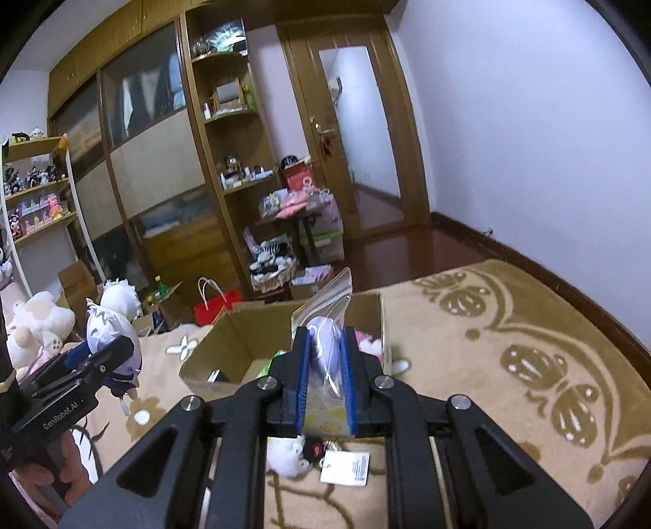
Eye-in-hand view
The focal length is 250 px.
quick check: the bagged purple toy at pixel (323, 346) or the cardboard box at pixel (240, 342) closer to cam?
The bagged purple toy
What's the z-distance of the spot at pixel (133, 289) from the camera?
About 0.98 m
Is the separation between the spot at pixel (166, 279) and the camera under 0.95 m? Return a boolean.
False
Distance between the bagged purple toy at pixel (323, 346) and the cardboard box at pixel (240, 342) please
About 0.32 m
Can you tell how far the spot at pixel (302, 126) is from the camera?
About 1.69 m
